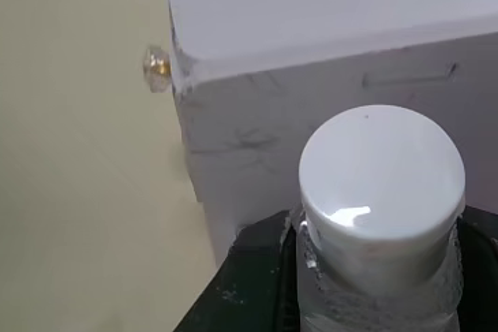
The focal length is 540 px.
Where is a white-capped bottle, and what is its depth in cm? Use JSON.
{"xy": [381, 167], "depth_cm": 7.0}
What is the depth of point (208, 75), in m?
0.096
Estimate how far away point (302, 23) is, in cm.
10.1
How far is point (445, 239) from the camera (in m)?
0.070
